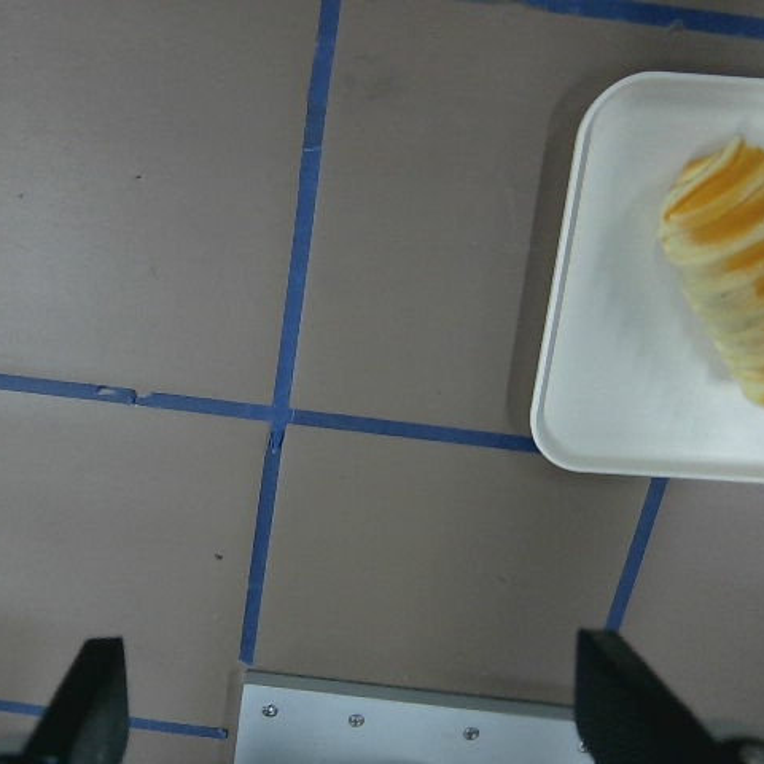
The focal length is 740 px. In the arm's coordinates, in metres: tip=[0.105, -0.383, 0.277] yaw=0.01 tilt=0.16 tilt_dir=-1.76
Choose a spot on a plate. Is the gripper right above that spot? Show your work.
Plate: at (635, 397)
Where the gripper would land: (327, 352)
Gap right in the picture ≈ 0.182 m
Gap up in the picture ≈ -0.029 m
Picture right, in the arm's axes = (cos(yaw), sin(yaw)) = (cos(0.01), sin(0.01)) = (1.000, 0.010)
Picture up, in the arm's axes = (-sin(yaw), cos(yaw)) = (-0.010, 1.000)
Move = gap right × picture right + gap up × picture up = 0.182 × (1.000, 0.010) + (-0.029) × (-0.010, 1.000) = (0.182, -0.027) m
Target = tip + move = (0.105, -0.383) + (0.182, -0.027) = (0.287, -0.410) m
Length of the move = √(0.182² + (-0.027)²) = 0.184 m
Lined up (within 0.02 m)? 0.184 ≥ 0.02, so no
